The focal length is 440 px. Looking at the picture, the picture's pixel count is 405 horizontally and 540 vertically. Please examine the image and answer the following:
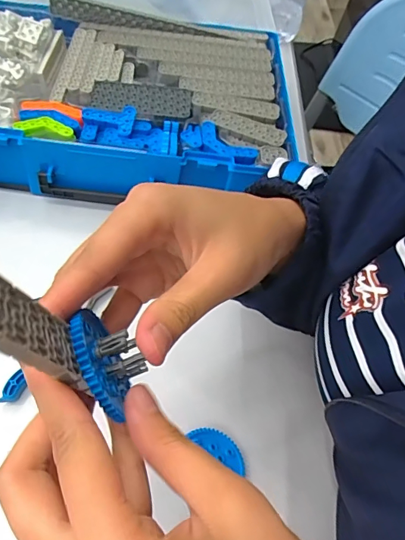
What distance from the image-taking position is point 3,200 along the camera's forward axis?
1.383 feet

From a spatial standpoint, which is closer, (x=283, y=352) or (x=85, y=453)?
(x=85, y=453)

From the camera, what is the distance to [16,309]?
0.433 feet

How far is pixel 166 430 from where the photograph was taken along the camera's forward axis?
0.164 meters

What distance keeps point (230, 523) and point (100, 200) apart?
1.148 ft

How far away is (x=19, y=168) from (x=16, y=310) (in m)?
0.327

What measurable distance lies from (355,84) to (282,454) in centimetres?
72.2

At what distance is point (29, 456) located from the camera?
0.144m

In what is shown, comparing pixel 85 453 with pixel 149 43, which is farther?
pixel 149 43

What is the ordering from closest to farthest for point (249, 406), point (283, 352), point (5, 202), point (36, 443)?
1. point (36, 443)
2. point (249, 406)
3. point (283, 352)
4. point (5, 202)

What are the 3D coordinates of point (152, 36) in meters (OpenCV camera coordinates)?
(-0.064, -0.271, 0.526)

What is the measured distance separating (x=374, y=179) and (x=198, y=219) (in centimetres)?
9.9

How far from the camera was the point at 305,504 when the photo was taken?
303mm

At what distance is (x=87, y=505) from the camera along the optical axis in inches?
4.76

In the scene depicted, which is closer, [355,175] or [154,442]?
[154,442]

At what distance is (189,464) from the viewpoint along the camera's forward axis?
15.2 centimetres

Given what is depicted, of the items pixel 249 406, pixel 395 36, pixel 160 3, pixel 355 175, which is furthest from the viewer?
pixel 395 36

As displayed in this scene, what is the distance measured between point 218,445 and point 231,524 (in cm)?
18.2

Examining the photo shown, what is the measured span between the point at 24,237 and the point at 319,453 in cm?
31.4

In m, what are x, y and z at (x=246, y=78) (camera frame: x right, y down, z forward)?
(0.041, -0.205, 0.501)

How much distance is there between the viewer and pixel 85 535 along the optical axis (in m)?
0.116

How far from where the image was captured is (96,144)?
1.317ft

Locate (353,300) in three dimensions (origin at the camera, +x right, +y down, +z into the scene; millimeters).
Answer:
(78, 18, 250)
